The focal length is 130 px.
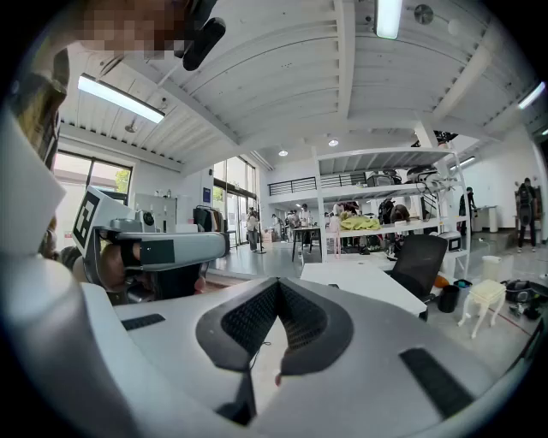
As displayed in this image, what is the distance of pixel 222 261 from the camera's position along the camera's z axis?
3421 mm

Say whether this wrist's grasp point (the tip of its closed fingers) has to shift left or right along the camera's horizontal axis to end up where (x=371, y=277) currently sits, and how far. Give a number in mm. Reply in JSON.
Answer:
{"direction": "right", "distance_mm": 634}

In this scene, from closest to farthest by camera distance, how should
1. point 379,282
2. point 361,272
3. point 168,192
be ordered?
1. point 379,282
2. point 361,272
3. point 168,192

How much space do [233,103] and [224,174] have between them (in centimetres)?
409.8

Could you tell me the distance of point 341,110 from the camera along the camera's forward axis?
1.549 meters

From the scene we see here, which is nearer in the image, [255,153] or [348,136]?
[348,136]

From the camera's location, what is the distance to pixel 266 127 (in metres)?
2.162

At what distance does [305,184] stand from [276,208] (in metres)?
2.333

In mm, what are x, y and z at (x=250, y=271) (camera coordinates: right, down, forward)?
(-581, 1234, 2614)

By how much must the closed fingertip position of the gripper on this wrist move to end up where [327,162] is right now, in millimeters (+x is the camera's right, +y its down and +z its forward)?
(631, -698, 1368)

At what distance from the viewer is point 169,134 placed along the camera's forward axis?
1.844m

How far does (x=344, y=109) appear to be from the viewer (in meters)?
1.475

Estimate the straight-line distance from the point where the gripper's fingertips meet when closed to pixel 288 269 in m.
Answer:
2.714

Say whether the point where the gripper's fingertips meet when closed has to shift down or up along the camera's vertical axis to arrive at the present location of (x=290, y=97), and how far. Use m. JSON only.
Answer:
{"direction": "up", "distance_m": 1.788}

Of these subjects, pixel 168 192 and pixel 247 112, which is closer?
pixel 247 112

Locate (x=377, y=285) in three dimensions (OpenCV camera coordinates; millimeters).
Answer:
(585, 414, 583)

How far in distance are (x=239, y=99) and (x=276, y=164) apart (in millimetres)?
7088

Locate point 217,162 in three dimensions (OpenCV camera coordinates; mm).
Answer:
(-1429, -1252, 2761)

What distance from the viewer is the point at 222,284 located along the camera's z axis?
2.069 m

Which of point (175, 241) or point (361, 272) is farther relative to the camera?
point (361, 272)

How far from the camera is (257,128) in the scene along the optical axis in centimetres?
218.4

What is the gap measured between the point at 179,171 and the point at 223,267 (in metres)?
2.880

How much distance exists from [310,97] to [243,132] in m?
1.390

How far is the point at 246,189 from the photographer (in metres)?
6.668

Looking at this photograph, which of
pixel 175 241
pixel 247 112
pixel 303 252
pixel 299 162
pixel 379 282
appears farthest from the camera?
pixel 299 162

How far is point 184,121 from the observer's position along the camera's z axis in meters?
1.634

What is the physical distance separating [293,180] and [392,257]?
747.8cm
